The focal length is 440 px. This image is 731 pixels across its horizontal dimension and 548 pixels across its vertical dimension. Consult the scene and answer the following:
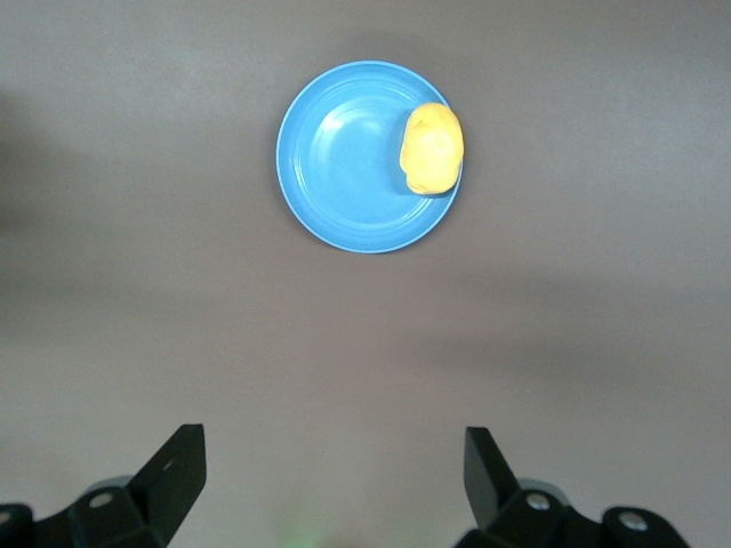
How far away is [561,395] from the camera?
56.0 cm

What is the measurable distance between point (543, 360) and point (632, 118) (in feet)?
0.97

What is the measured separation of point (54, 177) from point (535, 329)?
0.60 m

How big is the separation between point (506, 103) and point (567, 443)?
1.427ft

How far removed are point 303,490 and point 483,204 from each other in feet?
1.47

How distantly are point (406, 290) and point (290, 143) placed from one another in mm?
213

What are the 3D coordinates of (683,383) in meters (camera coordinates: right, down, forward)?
(0.398, 0.136, 0.553)

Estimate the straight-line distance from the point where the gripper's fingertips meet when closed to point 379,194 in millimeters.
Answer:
368

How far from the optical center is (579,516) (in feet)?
0.35

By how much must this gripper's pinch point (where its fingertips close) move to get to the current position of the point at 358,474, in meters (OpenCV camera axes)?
(-0.003, 0.209, 0.432)

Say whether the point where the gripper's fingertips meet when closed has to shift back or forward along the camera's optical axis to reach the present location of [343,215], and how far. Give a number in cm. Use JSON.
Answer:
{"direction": "forward", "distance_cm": 34.0}

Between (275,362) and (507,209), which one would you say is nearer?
(507,209)

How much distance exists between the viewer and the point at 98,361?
1.847 ft

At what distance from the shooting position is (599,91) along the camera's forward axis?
0.47m

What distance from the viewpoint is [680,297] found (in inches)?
20.71

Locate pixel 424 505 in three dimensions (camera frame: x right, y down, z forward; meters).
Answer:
(0.077, 0.317, 0.606)

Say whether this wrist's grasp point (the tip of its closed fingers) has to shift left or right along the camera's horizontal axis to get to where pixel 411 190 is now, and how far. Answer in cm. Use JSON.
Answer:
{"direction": "right", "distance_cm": 5.9}

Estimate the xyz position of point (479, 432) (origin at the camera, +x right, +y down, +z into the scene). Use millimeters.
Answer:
(35, 50, 141)

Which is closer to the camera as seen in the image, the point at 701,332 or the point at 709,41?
the point at 709,41

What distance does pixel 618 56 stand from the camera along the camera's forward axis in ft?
1.52

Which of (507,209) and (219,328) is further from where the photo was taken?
(219,328)

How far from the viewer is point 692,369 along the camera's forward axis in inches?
21.59

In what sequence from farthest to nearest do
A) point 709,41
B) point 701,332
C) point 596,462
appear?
1. point 596,462
2. point 701,332
3. point 709,41

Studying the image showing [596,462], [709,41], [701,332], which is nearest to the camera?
[709,41]

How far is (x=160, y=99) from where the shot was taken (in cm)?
48.3

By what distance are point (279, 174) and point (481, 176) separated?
22.4 centimetres

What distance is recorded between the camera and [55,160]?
50.2 centimetres
